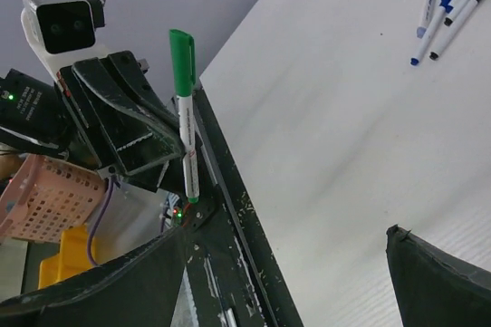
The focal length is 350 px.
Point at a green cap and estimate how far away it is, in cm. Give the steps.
Pixel: (179, 41)
Opposite edges: (180, 31), (187, 95)
Size in pixels = √((187 − 180)² + (95 − 31)²) = 64 px
Physical size ≈ 4.0 cm
Distance from the camera = focal length × physical size / size in pixels = 350 × 4.0 / 64 = 21.9 cm
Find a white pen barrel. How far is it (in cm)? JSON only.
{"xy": [444, 41], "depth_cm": 38.7}
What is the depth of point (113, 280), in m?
0.09
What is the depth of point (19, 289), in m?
3.88
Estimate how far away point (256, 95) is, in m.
0.61
